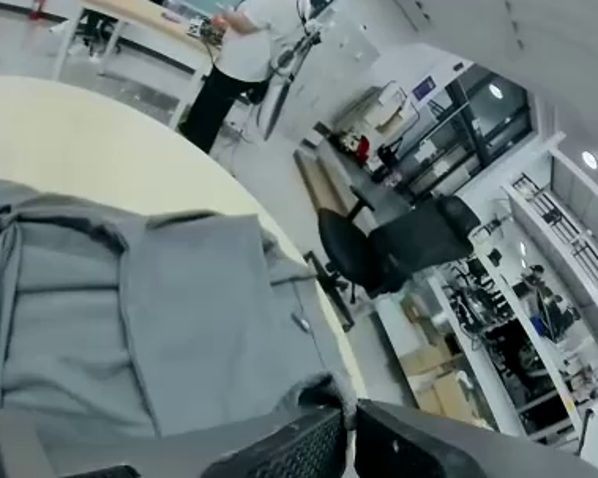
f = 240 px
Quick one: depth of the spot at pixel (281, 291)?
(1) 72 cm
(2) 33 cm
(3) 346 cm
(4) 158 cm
(2) 33 cm
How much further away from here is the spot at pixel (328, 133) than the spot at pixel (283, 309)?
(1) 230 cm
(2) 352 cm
(2) 352 cm
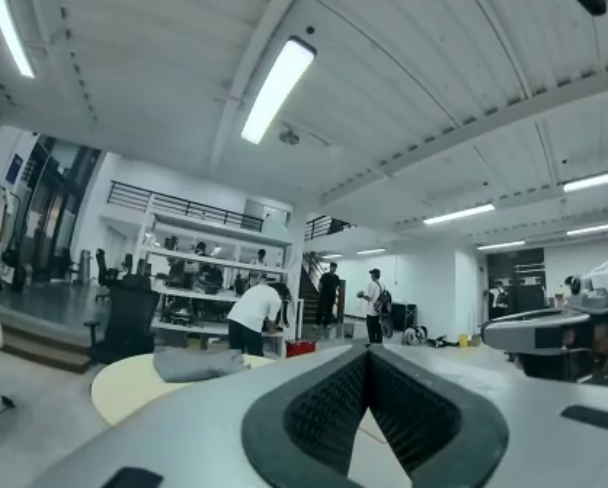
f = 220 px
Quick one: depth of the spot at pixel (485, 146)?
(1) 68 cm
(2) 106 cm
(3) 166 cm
(3) 166 cm
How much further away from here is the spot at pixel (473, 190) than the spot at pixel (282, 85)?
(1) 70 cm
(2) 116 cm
(2) 116 cm
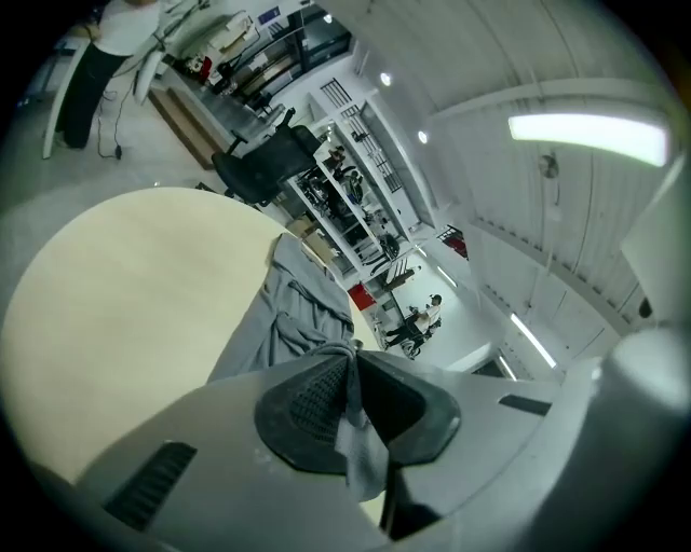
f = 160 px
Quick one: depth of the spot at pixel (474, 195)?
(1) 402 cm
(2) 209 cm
(2) 209 cm
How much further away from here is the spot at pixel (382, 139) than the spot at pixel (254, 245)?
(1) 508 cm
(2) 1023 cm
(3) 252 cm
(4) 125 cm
(4) 125 cm
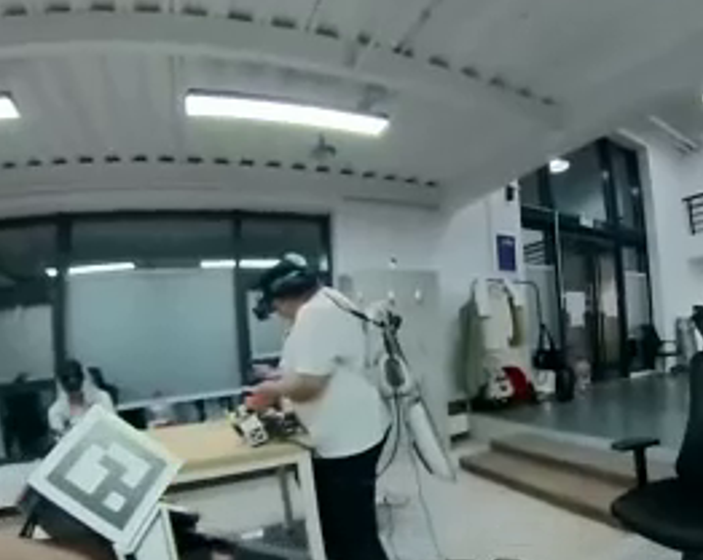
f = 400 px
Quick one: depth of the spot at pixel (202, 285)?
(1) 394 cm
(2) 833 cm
(1) 394 cm
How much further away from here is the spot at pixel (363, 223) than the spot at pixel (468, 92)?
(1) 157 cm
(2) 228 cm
(1) 157 cm
